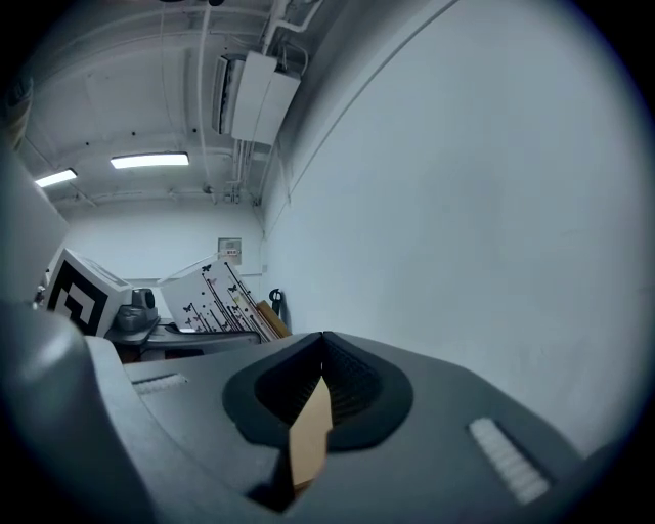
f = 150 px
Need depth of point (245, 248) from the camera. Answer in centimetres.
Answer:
280.5
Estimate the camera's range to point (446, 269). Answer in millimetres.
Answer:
374
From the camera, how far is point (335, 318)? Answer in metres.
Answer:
0.870
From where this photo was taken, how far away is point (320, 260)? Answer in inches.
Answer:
39.6
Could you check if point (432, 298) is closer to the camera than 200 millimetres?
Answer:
no
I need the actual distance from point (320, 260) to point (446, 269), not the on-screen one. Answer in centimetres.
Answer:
73.5
